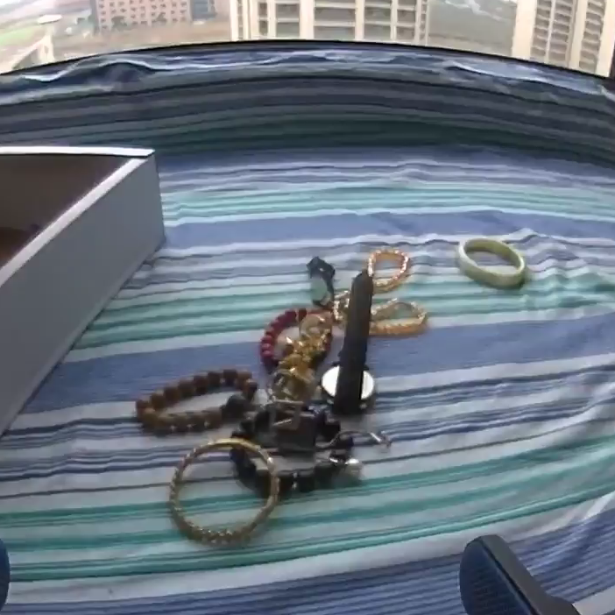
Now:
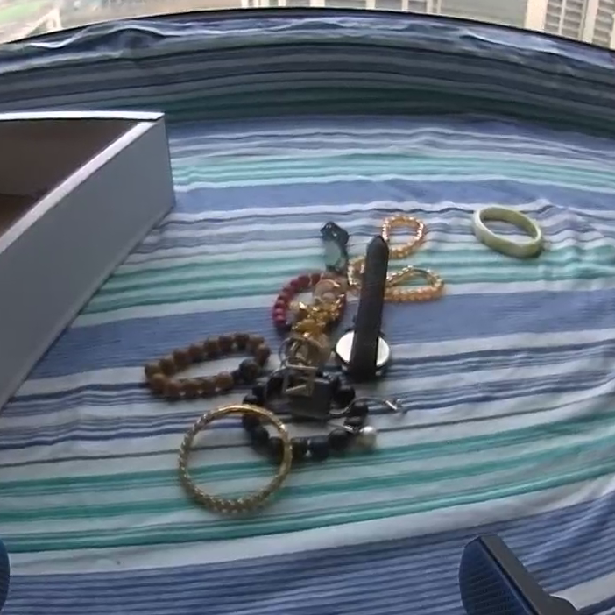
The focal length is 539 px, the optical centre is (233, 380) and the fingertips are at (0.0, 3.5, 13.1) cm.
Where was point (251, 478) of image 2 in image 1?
[239, 509]
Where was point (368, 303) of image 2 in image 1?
[353, 337]
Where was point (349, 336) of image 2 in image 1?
[334, 371]
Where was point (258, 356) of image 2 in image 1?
[245, 390]
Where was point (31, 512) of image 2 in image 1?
[27, 542]
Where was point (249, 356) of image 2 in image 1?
[237, 390]
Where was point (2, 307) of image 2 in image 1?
out of view
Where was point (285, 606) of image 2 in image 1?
out of view
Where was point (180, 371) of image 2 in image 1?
[170, 406]
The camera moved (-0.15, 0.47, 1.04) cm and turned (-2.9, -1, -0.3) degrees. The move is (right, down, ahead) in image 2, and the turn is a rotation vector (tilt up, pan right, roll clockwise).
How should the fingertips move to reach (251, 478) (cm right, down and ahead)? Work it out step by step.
Match in image 1: (239, 509)
Lens distortion: small
Without the rotation = (239, 509) rotated by (2.9, 1, 0.3) degrees = (248, 481)
Shift in x = 248 - 251 = -3 px, too small to triangulate
Estimated depth: about 30.7 cm
Right of the camera = (x - centre x) * depth / focal length = (251 - 233) * 30.7 / 539 = 1.0 cm
Down from the camera = (y - centre y) * depth / focal length = (478 - 380) * 30.7 / 539 = 5.6 cm
From the fingertips = (right, down, depth) - fingertips = (1.0, 5.6, 30.7) - (0.0, 3.5, 13.1) = (1.0, 2.1, 17.6) cm
Between the fingers? no
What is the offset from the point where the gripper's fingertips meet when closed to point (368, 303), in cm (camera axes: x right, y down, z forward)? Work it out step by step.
Match in image 1: (353, 337)
Lens distortion: small
Without the rotation = (353, 337) rotated by (2.9, 1, 0.3) degrees = (364, 310)
Shift in y = 310 - 303 = 7 px, too small to triangulate
Estimated depth: about 35.4 cm
Right of the camera: about 9.2 cm
Down from the camera: about -5.2 cm
From the fingertips = (right, down, depth) - fingertips = (9.2, -5.2, 35.4) - (0.0, 3.5, 13.1) = (9.2, -8.7, 22.3) cm
Between the fingers? no
